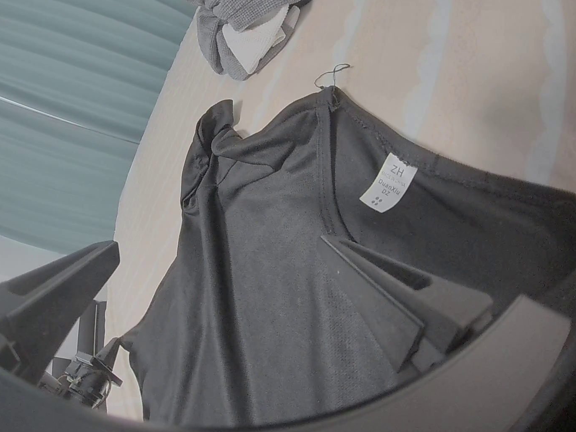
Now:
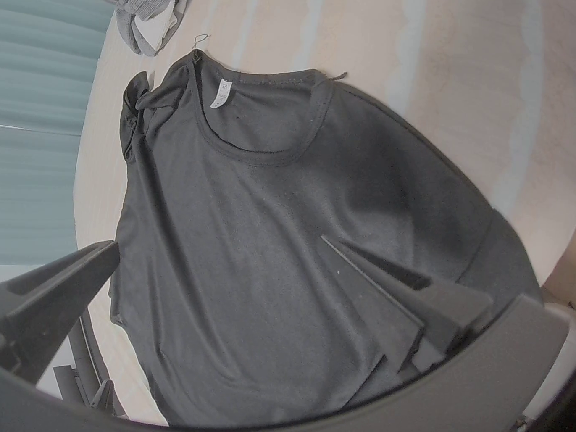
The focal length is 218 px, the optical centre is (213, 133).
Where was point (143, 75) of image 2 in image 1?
[227, 104]
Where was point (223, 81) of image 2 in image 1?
[396, 159]
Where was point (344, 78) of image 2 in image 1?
out of view
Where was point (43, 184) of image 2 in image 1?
[92, 182]
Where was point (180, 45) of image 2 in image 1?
[290, 72]
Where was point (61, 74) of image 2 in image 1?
[128, 79]
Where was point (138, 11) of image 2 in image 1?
[234, 16]
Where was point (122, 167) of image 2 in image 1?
[177, 209]
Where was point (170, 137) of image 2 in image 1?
[261, 211]
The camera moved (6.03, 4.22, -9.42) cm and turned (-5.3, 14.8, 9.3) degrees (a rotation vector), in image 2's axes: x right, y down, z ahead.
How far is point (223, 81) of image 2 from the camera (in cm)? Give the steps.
In image 1: (396, 159)
Lens distortion: too large to triangulate
Estimated depth ≈ 21.4 cm
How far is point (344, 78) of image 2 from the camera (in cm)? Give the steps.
In image 1: out of view, so can't triangulate
Estimated depth ≈ 13.1 cm
